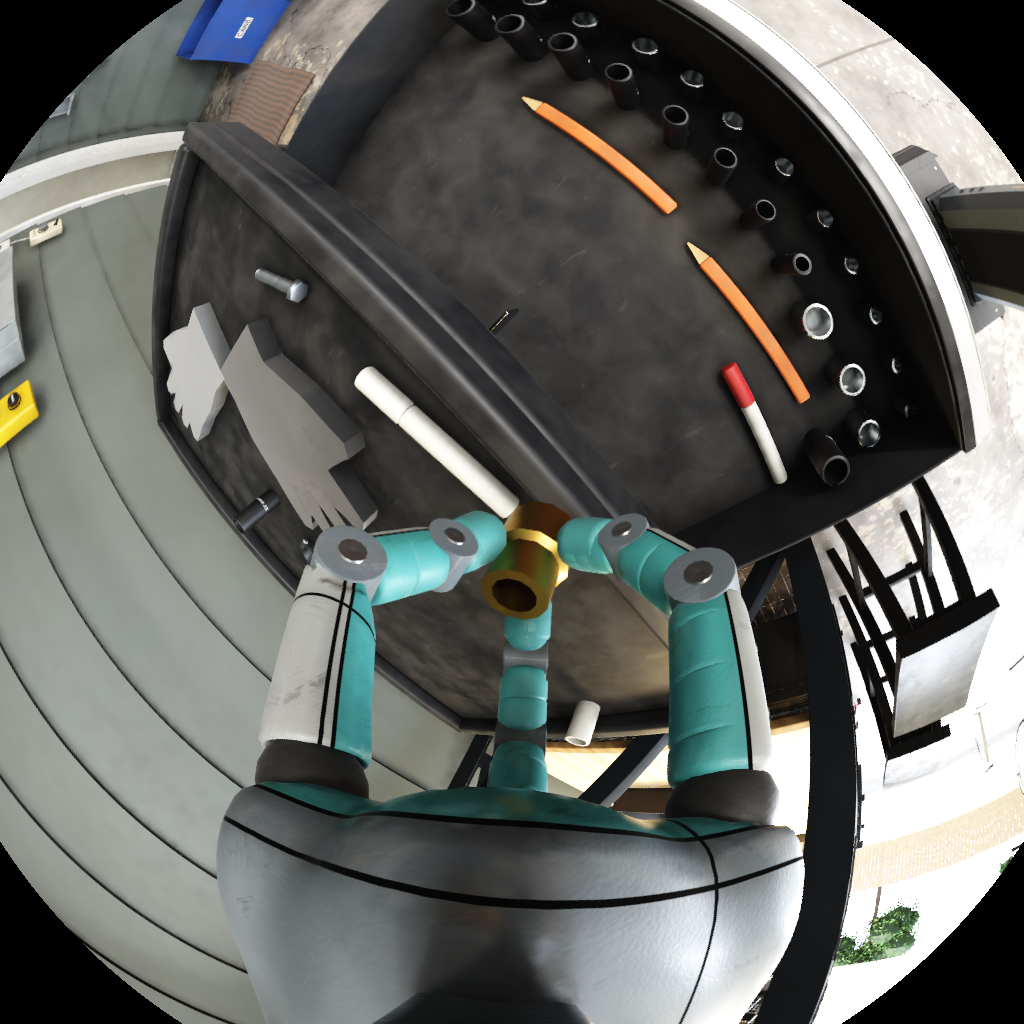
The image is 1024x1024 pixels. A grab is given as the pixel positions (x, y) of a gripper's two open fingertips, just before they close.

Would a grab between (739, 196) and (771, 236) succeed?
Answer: Yes

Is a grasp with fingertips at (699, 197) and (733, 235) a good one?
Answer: No

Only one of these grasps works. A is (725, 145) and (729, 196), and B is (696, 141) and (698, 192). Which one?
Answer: A

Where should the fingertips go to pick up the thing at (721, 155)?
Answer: [[695, 157], [743, 182]]

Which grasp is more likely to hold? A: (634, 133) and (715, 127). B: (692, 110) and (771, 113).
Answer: A

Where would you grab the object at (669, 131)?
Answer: [[648, 126], [701, 134]]

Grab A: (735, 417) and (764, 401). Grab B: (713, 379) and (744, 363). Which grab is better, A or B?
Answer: A

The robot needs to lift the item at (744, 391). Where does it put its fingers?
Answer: [[740, 431], [772, 415]]

